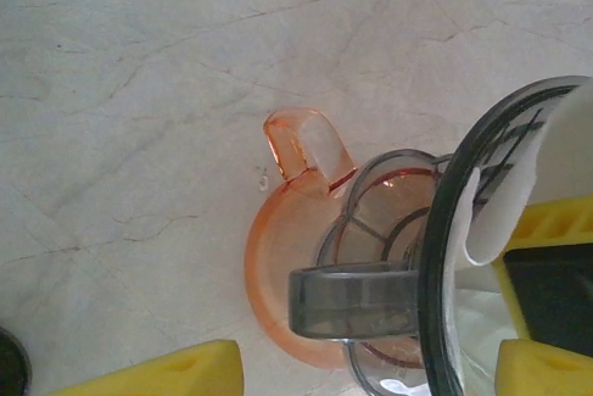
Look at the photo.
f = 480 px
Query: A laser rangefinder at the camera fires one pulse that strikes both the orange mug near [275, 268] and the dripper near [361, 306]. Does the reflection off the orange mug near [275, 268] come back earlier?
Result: No
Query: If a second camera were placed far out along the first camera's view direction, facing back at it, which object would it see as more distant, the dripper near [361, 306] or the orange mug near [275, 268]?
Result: The dripper
